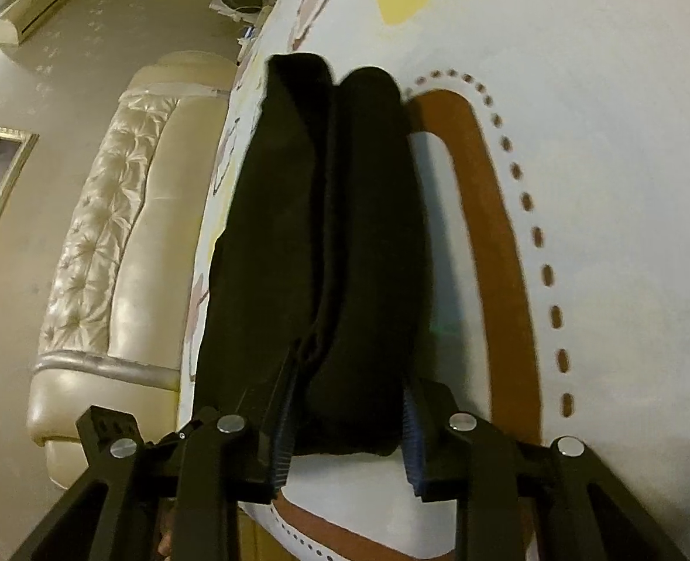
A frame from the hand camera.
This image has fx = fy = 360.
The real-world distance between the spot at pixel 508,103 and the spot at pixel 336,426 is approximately 125 mm.
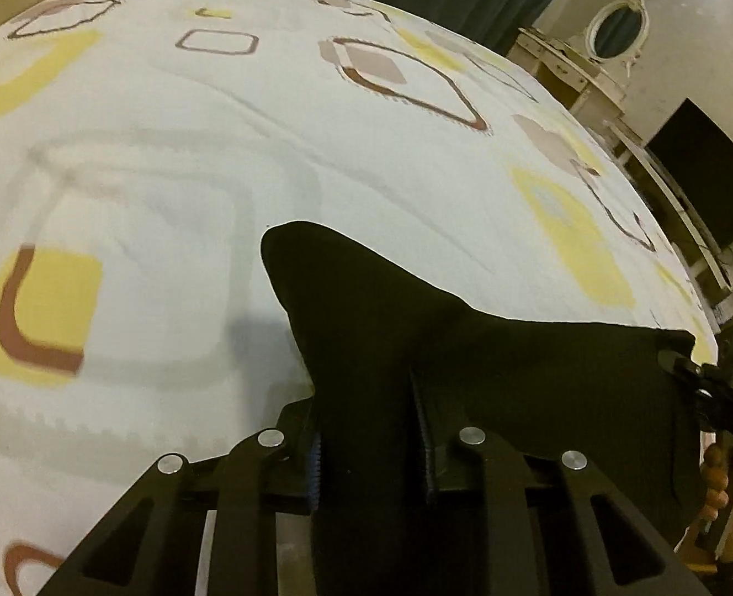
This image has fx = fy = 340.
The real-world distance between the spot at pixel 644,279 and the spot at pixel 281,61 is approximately 612 mm.
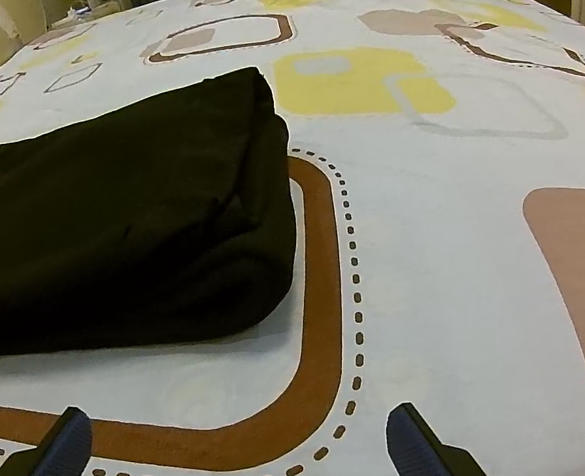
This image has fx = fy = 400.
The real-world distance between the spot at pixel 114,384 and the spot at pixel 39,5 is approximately 1989 mm.
